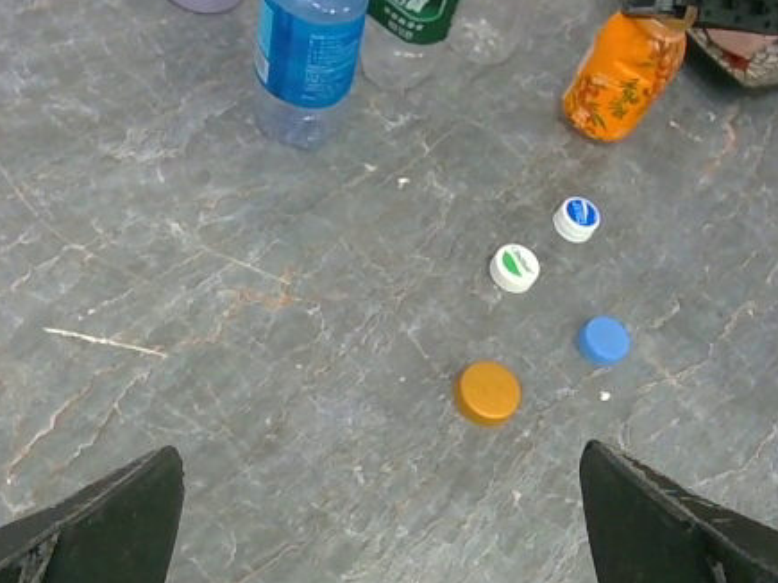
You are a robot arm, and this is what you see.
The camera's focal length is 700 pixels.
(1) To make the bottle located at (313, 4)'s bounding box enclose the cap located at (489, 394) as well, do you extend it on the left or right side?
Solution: right
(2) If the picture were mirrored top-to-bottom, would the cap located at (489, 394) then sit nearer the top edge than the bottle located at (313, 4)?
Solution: yes
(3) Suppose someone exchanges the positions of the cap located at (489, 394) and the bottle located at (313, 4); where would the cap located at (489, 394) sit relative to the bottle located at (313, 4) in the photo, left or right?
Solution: left
